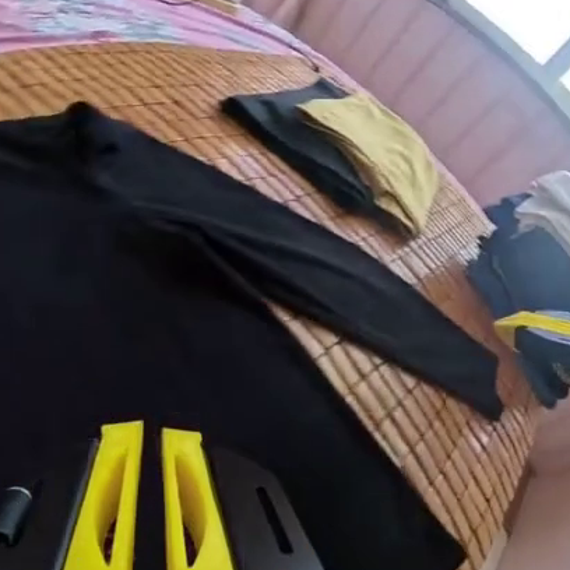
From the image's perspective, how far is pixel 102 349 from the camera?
277mm

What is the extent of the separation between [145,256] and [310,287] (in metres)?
0.180

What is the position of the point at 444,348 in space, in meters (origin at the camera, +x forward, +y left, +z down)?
(0.553, -0.229, 0.075)

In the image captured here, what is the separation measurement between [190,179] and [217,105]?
0.240 metres

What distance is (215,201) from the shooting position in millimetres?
460

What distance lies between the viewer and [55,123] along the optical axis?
39.1 centimetres

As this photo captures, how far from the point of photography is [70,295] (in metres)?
0.290

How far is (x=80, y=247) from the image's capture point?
1.057ft

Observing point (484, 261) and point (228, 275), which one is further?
point (484, 261)

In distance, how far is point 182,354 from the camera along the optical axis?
1.026ft

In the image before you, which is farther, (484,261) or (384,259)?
(484,261)

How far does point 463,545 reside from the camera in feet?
1.257

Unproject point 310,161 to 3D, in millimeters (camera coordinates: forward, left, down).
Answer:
(613, -45, -187)

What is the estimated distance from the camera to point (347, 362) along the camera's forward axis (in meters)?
0.422

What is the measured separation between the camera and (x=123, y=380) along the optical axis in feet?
0.890

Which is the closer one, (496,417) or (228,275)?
(228,275)

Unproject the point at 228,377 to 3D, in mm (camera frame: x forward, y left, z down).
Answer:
(323, 46, 77)

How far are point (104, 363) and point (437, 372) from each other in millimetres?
418

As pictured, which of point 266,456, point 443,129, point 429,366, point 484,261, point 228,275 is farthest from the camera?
point 443,129

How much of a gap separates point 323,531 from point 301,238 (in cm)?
33.4

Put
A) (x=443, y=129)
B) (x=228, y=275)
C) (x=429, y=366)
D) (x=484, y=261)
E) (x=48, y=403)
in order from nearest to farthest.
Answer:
(x=48, y=403)
(x=228, y=275)
(x=429, y=366)
(x=484, y=261)
(x=443, y=129)

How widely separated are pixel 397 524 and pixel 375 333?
21.4cm

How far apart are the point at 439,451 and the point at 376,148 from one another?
0.498m
